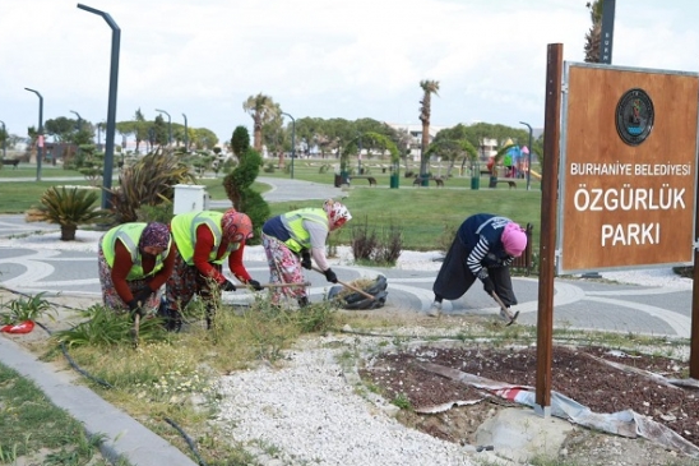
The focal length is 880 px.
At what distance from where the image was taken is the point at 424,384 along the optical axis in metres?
6.20

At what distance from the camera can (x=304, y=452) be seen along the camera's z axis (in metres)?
4.62

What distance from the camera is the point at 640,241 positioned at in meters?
6.25

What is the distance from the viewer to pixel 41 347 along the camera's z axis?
23.4ft

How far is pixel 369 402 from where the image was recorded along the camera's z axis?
5684 mm

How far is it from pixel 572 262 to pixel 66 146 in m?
77.2

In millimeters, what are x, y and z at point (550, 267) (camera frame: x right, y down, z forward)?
(1301, 223, 5683)

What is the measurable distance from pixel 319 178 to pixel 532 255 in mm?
41932

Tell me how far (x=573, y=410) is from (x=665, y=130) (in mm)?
2175

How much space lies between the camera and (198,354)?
6788 millimetres

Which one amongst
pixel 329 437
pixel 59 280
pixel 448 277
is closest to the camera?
pixel 329 437

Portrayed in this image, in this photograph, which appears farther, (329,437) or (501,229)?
(501,229)

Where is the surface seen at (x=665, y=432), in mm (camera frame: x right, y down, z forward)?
(1895, 1194, 5267)

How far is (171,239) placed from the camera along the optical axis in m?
7.30

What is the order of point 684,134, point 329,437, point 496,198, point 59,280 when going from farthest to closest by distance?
point 496,198
point 59,280
point 684,134
point 329,437

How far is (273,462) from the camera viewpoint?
14.8 feet

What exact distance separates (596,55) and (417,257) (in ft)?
94.8

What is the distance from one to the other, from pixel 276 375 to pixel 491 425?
1.62 metres

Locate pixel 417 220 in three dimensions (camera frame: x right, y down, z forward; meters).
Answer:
(1.85, -0.35, 23.86)

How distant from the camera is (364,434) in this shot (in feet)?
16.2

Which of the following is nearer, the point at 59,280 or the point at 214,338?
the point at 214,338

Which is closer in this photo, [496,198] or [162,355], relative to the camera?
[162,355]

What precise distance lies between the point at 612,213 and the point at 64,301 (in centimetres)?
604
